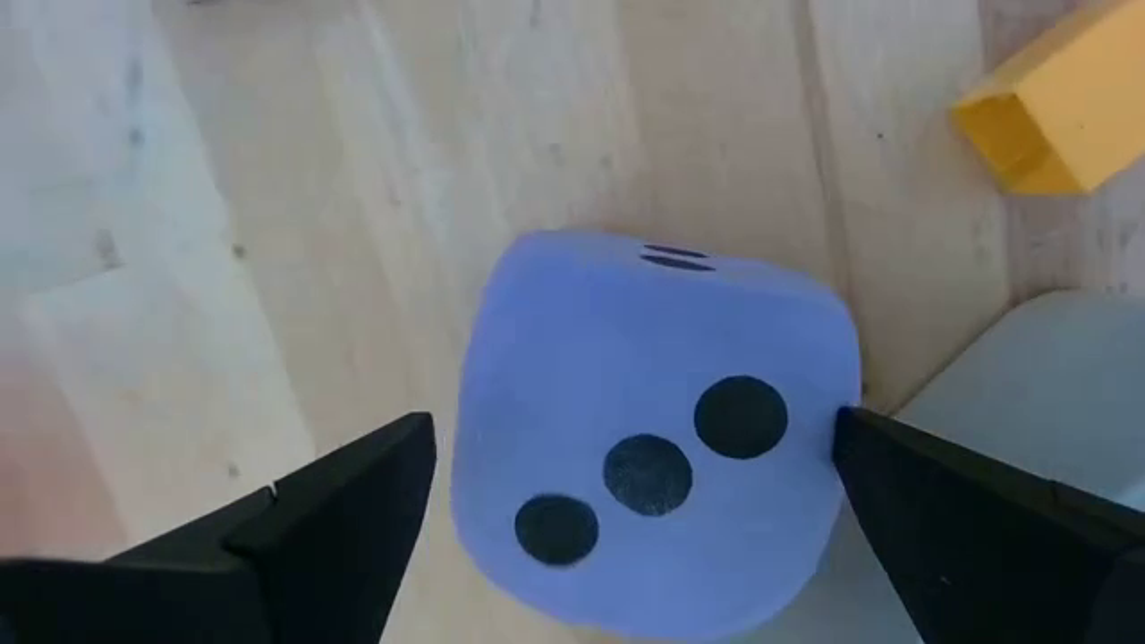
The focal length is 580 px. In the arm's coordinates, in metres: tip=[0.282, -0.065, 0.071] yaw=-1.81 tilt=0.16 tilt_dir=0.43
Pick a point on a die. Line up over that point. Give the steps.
Die: at (653, 455)
Going straight down, the gripper lands at: (630, 429)
Offset right in the image ≈ 0.004 m
Offset up in the image ≈ -0.004 m
Image right, in the arm's axes = (cos(yaw), sin(yaw)) = (cos(-1.81), sin(-1.81)) = (-0.237, -0.972)
Image up, in the arm's axes = (-sin(yaw), cos(yaw)) = (0.972, -0.237)
Move = offset right × image right + offset up × image up = 0.004 × (-0.237, -0.972) + (-0.004) × (0.972, -0.237) = (-0.005, -0.003) m
Goal = tip + move = (0.282, -0.065) + (-0.005, -0.003) = (0.277, -0.068) m
Distance to move = √((-0.005)² + (-0.003)²) = 0.006 m
Lined up before the move (within 0.02 m)? 0.006 < 0.02, so yes
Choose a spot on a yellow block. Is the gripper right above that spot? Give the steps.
Yellow block: at (1056, 115)
Going straight down, the gripper lands at: (630, 429)
Offset right in the image ≈ 0.094 m
Offset up in the image ≈ 0.060 m
Image right, in the arm's axes = (cos(yaw), sin(yaw)) = (cos(-1.81), sin(-1.81)) = (-0.237, -0.972)
Image up, in the arm's axes = (-sin(yaw), cos(yaw)) = (0.972, -0.237)
Move = offset right × image right + offset up × image up = 0.094 × (-0.237, -0.972) + 0.060 × (0.972, -0.237) = (0.036, -0.106) m
Goal = tip + move = (0.282, -0.065) + (0.036, -0.106) = (0.318, -0.171) m
Distance to move = √(0.036² + (-0.106)²) = 0.112 m
Lined up (within 0.02 m)? 0.112 ≥ 0.02, so no
